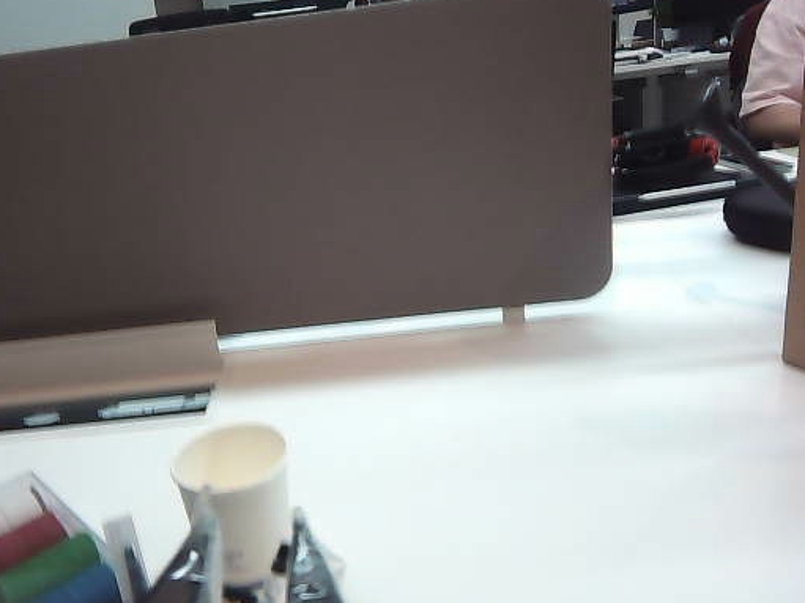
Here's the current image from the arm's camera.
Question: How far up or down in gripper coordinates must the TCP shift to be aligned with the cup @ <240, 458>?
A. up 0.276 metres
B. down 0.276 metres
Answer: B

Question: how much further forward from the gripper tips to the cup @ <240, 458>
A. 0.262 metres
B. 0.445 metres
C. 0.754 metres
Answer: A

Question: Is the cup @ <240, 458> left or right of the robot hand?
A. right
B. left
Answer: B

